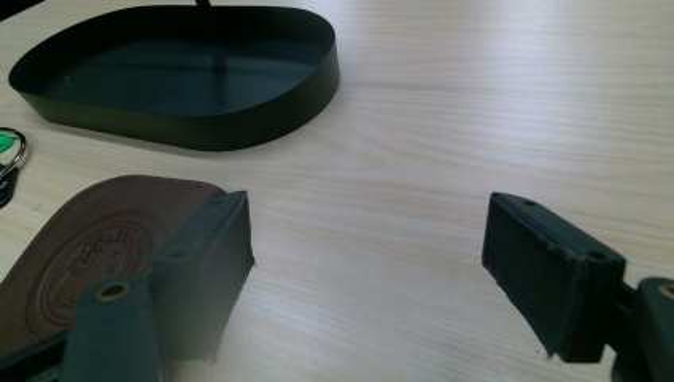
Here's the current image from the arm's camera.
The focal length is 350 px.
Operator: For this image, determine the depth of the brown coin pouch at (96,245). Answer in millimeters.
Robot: 156 mm.
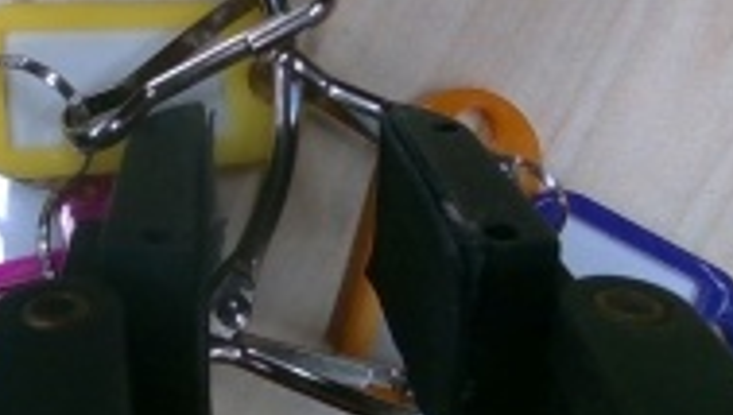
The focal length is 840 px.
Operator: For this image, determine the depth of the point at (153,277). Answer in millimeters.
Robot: 69 mm.
